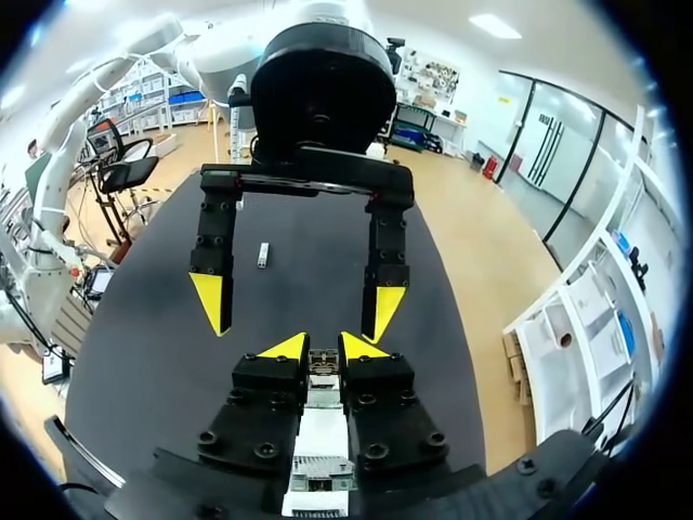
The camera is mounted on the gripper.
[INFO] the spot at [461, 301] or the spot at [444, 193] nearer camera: the spot at [461, 301]
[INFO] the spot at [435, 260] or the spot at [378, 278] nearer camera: the spot at [378, 278]
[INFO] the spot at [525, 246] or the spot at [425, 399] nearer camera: the spot at [425, 399]
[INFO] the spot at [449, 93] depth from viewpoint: 10 feet
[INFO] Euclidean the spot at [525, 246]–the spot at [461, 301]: 5 feet
